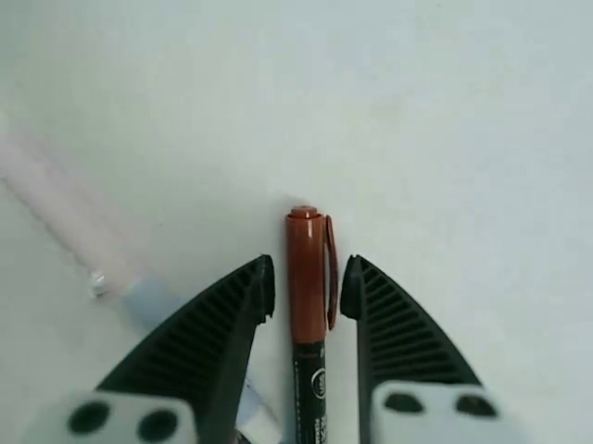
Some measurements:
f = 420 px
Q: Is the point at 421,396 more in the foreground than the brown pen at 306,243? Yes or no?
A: Yes.
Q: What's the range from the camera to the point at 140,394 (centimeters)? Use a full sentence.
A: In camera coordinates, the point at 140,394 has a depth of 8.1 cm.
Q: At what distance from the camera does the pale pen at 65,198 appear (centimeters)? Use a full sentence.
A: The pale pen at 65,198 is at a depth of 13.9 cm.
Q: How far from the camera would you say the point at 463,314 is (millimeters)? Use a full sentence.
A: The distance between the lens and the point at 463,314 is 148 mm.
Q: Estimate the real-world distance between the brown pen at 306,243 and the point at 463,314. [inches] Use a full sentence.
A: The segment joining the brown pen at 306,243 and the point at 463,314 has a length of 2.5 in.
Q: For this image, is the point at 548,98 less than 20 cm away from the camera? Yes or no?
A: Yes.
